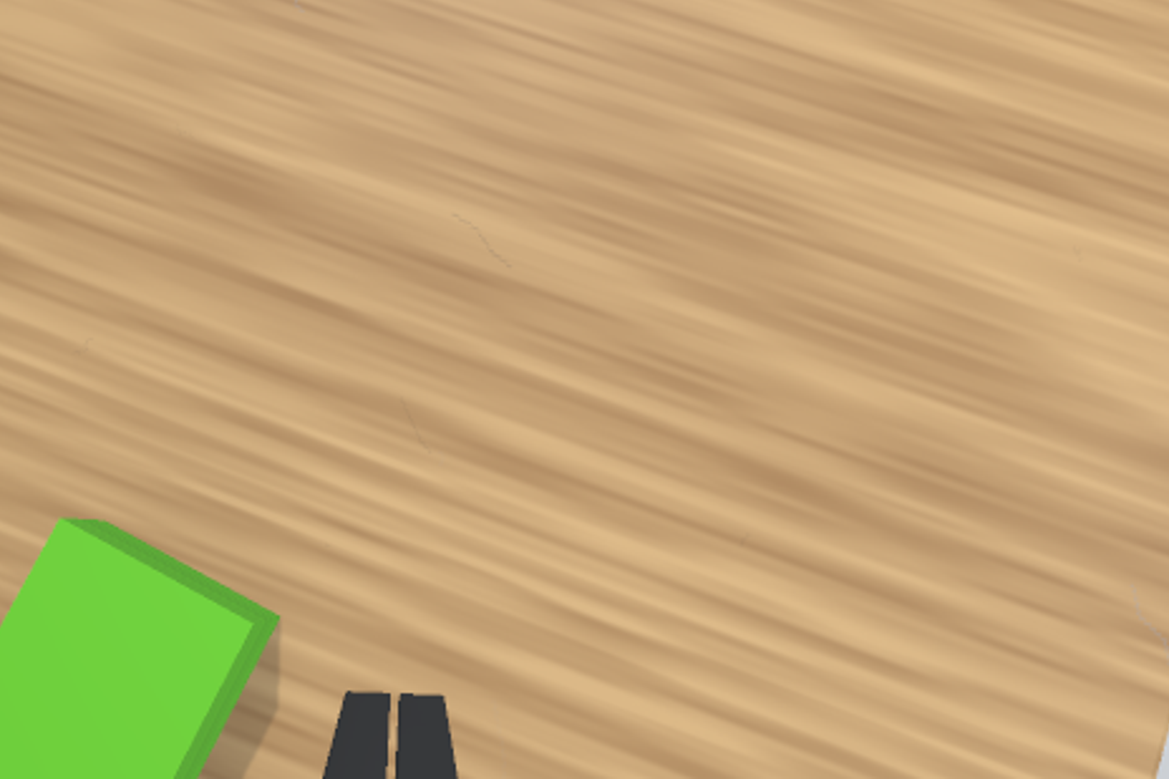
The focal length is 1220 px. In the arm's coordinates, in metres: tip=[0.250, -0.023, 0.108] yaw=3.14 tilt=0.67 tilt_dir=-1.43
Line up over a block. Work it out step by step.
Block: pixel (104, 666)
Spot straight below the gripper: (454, 653)
Gap right in the image ≈ -0.068 m
Gap up in the image ≈ -0.004 m
Image right, in the arm's axes = (cos(yaw), sin(yaw)) = (cos(3.14), sin(3.14)) = (-1.000, 0.002)
Image up, in the arm's axes = (-sin(yaw), cos(yaw)) = (-0.002, -1.000)
Move = gap right × image right + gap up × image up = -0.068 × (-1.000, 0.002) + (-0.004) × (-0.002, -1.000) = (0.068, 0.004) m
Goal = tip + move = (0.250, -0.023) + (0.068, 0.004) = (0.318, -0.019) m
Length of the move = √(0.068² + 0.004²) = 0.068 m
Already lined up (within 0.02 m)? 0.068 ≥ 0.02, so no
